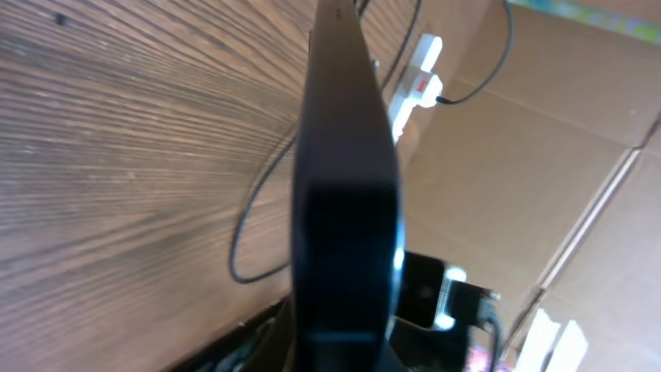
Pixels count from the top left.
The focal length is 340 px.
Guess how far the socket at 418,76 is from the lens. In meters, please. 0.518 meters
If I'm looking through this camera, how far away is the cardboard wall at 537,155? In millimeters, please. 818 millimeters
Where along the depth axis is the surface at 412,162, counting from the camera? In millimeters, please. 948 millimeters
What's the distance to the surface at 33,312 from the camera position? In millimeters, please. 191 millimeters
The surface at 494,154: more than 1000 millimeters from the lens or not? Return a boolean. false
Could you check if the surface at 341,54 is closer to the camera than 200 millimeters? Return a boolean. true
